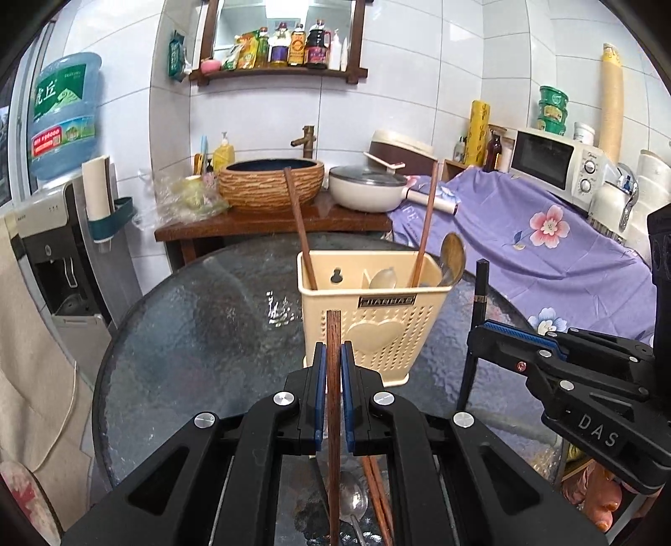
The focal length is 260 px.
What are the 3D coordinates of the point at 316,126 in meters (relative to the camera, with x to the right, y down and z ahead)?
(-0.082, -0.696, 0.999)

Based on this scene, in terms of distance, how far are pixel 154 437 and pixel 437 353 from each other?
40.0 cm

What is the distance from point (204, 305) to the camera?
0.410 metres

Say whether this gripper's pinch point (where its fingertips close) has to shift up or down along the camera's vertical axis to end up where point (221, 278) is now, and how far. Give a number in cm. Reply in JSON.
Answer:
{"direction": "up", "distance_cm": 4.4}

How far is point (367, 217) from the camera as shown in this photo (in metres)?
0.828

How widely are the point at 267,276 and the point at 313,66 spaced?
0.883 meters

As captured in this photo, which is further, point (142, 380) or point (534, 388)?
point (142, 380)

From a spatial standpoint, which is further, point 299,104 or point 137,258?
point 299,104

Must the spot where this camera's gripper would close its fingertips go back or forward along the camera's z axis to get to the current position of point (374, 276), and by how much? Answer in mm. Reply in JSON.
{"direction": "forward", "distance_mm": 151}

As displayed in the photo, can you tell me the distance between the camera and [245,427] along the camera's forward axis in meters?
0.063

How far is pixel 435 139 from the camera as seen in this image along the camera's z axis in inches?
43.95

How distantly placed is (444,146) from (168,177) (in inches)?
50.62

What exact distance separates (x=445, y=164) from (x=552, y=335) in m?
1.361

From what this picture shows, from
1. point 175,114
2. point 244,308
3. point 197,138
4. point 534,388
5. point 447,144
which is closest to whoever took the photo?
point 534,388

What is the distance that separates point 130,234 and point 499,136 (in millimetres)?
1551

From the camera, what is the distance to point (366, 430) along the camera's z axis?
67 mm

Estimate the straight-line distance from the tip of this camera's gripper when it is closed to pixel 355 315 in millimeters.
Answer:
94

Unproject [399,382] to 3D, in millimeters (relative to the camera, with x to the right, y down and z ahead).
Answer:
(82, 127, 305)

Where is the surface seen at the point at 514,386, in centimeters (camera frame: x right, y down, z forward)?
(27.3, 15.7, 29.8)

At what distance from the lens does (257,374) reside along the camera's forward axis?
30.8cm

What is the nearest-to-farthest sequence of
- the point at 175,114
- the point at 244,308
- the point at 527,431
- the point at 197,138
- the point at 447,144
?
the point at 527,431 → the point at 244,308 → the point at 175,114 → the point at 197,138 → the point at 447,144

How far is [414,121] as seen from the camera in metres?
1.050

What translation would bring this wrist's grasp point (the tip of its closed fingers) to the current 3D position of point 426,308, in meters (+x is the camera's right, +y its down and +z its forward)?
(0.086, -0.011, 0.100)

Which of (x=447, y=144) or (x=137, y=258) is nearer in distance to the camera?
(x=137, y=258)

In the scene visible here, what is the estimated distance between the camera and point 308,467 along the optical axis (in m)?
0.212

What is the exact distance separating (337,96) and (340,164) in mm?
331

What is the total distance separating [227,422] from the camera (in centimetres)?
6.8
